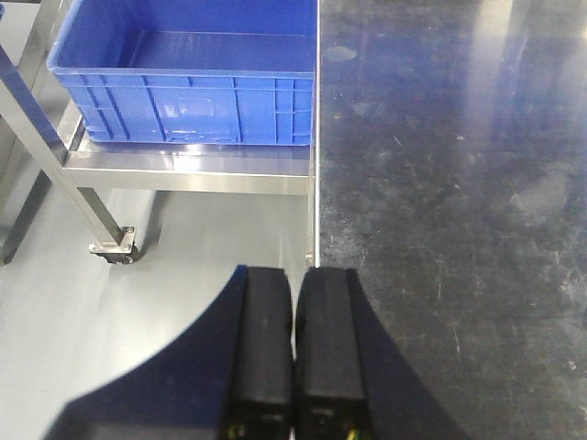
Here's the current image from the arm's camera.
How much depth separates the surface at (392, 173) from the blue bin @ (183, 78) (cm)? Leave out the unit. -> 40.5
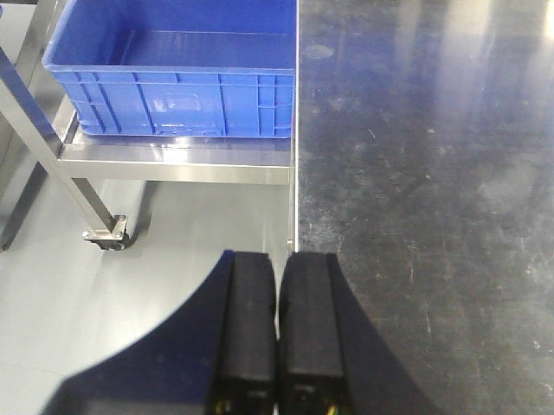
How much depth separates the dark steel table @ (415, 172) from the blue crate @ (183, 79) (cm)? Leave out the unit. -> 41.7
